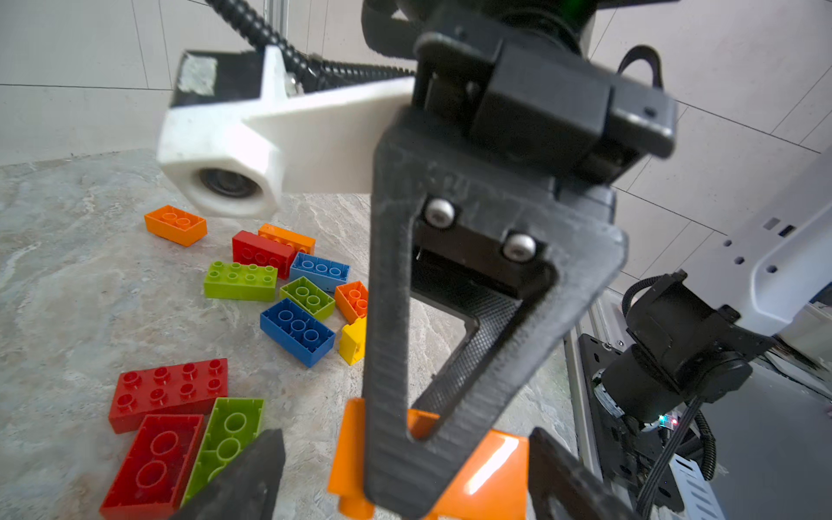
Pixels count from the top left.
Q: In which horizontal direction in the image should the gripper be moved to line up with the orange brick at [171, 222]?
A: Left.
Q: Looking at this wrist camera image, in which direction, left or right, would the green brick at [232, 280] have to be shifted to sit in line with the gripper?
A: Right.
